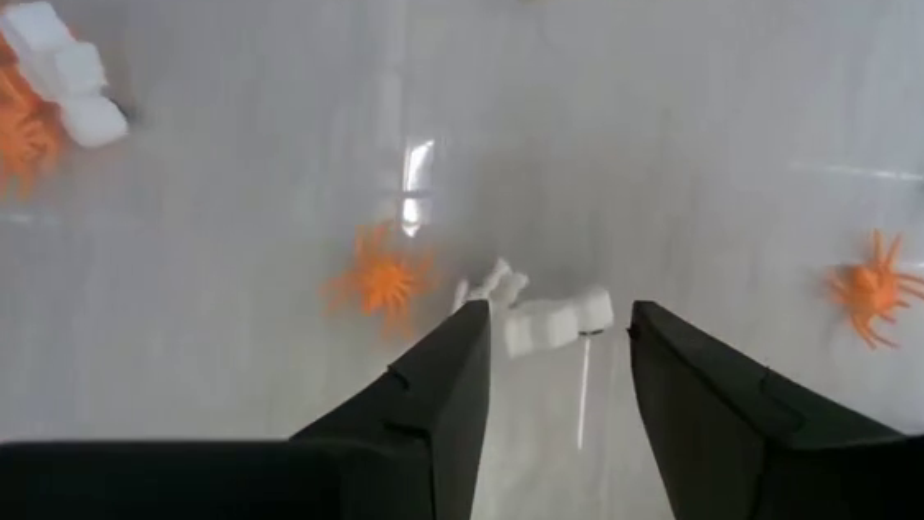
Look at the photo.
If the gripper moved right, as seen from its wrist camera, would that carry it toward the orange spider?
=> no
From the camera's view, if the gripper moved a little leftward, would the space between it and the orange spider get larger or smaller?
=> smaller
